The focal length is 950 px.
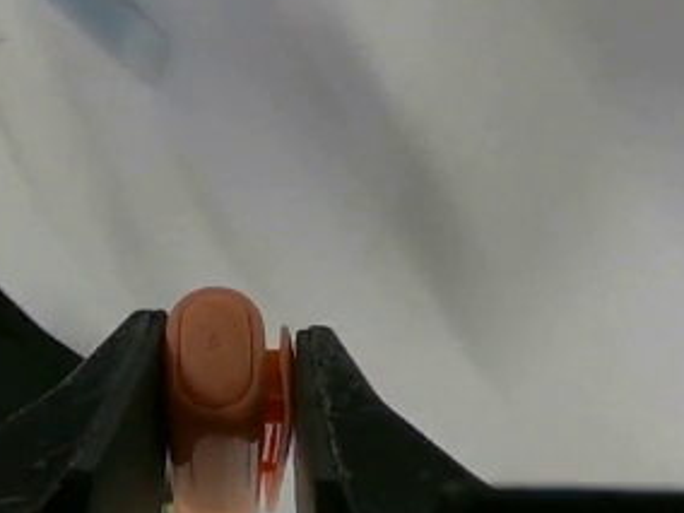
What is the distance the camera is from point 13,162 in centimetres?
47.7

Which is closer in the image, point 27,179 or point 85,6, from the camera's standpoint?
point 85,6

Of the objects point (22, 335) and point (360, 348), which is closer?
point (22, 335)

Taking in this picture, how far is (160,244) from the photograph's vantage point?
41.0 centimetres

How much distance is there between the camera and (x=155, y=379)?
0.128 m

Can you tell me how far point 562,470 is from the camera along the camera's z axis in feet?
0.991

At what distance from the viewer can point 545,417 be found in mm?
301

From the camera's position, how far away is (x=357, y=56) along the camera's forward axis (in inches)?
12.41

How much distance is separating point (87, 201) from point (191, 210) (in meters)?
0.076

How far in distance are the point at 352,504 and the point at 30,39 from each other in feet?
1.346

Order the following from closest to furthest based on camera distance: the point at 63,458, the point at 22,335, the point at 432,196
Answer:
the point at 63,458 < the point at 22,335 < the point at 432,196

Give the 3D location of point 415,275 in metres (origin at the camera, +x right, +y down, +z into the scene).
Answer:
(0.024, 0.006, 0.321)

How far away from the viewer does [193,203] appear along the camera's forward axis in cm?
38.9

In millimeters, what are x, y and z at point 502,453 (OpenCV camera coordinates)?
(52, 65, 316)

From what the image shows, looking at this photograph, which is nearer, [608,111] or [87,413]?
[87,413]

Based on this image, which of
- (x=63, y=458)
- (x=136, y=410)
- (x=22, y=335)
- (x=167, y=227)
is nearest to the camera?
(x=63, y=458)

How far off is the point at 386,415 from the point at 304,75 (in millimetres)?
243

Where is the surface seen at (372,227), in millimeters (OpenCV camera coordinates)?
(10, -10, 329)

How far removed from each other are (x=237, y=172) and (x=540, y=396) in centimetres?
14.4

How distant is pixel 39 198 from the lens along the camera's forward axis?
1.532ft

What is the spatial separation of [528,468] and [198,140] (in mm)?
177

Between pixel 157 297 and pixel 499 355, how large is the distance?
0.575ft

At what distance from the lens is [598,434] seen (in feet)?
0.953
